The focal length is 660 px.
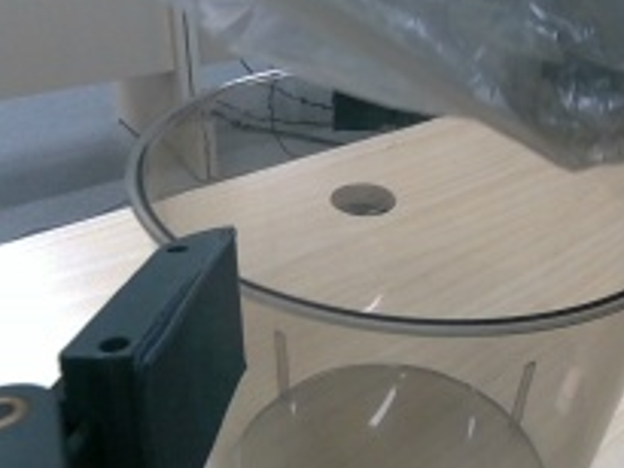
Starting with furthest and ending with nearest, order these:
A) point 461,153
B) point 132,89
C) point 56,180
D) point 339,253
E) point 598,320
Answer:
1. point 132,89
2. point 56,180
3. point 339,253
4. point 461,153
5. point 598,320

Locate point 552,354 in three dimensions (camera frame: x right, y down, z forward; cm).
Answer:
(5.2, 2.6, 13.8)

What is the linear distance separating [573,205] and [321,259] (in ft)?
0.329

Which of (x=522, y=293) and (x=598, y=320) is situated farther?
(x=522, y=293)

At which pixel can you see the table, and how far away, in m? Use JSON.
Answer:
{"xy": [360, 196], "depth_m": 0.255}

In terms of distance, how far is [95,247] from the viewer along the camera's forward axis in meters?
0.443

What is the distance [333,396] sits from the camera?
0.500ft

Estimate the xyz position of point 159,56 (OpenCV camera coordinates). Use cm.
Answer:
(-35.8, -42.7, 162.6)

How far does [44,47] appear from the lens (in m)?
1.485

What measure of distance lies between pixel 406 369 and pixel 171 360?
0.074m

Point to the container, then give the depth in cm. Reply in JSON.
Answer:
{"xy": [406, 378], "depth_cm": 14.2}

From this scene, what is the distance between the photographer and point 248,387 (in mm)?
166

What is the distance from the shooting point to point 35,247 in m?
0.444

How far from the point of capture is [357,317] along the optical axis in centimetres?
13.5

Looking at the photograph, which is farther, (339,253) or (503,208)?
(339,253)

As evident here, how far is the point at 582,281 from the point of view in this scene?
0.730ft

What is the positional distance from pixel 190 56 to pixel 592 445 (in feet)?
5.222

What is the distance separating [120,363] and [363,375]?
0.271 ft

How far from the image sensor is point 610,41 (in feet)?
0.463
